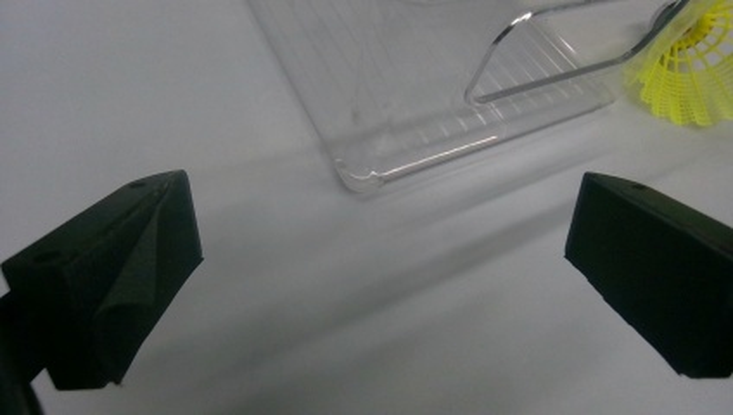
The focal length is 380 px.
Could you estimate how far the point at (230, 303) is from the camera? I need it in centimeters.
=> 11.7 cm
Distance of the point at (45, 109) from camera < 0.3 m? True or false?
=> true
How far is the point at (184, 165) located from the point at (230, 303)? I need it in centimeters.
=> 5.6 cm
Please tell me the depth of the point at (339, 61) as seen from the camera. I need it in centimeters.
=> 17.7 cm
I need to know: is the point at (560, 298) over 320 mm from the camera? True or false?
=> false
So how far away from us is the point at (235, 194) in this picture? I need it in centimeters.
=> 13.6 cm
